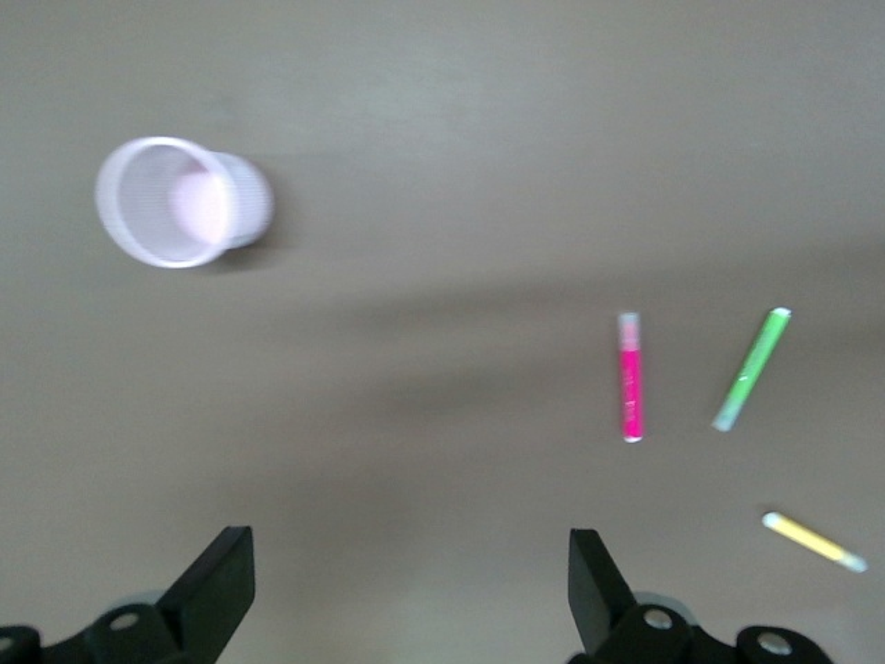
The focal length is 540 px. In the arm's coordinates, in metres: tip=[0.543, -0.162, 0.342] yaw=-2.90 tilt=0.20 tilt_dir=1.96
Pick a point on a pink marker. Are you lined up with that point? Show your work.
Pink marker: at (628, 321)
Where the gripper would land: (423, 298)
Gap right in the image ≈ 0.195 m
Gap up in the image ≈ -0.028 m
Image right, in the arm's axes = (cos(yaw), sin(yaw)) = (cos(-2.90), sin(-2.90)) = (-0.971, -0.239)
Image up, in the arm's axes = (-sin(yaw), cos(yaw)) = (0.239, -0.971)
Move = gap right · image right + gap up · image up = 0.195 · (-0.971, -0.239) + (-0.028) · (0.239, -0.971) = (-0.196, -0.019) m
Target = tip + move = (0.543, -0.162) + (-0.196, -0.019) = (0.347, -0.181) m
Distance to move = √((-0.196)² + (-0.019)²) = 0.197 m
Lined up (within 0.02 m)? 0.197 ≥ 0.02, so no
